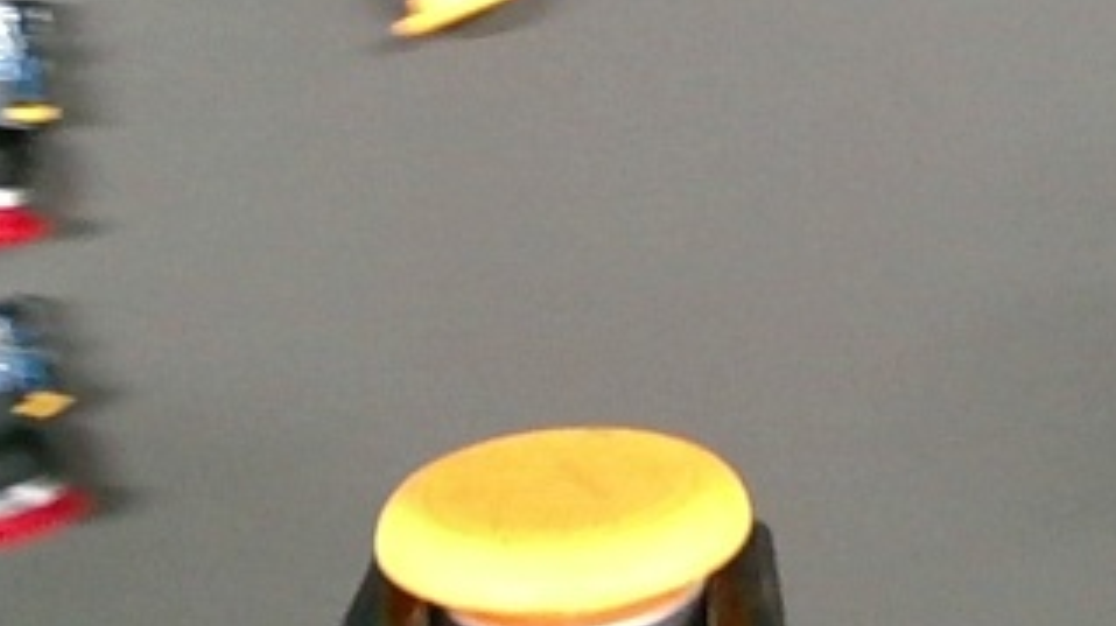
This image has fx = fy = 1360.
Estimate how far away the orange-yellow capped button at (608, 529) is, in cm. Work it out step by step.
Physical span ≈ 4.0 cm
Opposite edges: (376, 529), (750, 529)
Apparent span = 750 − 376 = 374 px
Distance = focal length × physical span ÷ apparent span = 1360 × 4.0 ÷ 374 = 14.5 cm
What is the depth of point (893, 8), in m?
0.454
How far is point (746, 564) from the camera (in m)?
0.146
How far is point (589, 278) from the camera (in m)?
0.463
